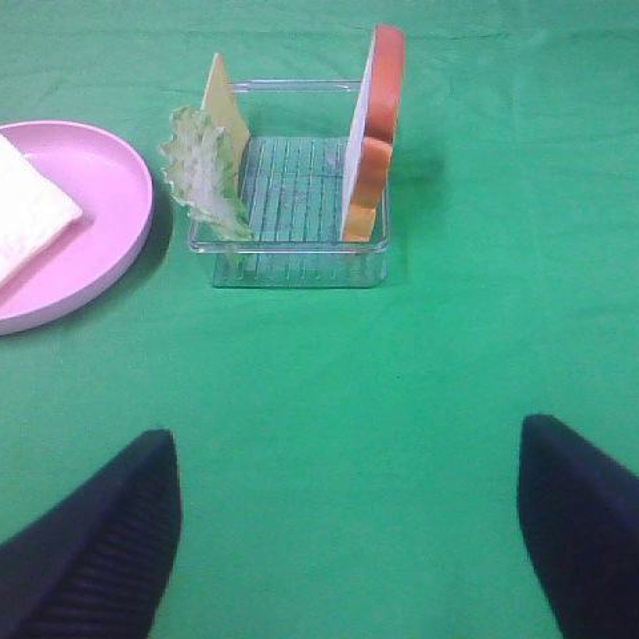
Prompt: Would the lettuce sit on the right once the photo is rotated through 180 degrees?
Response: yes

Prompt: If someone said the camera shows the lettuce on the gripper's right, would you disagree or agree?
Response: disagree

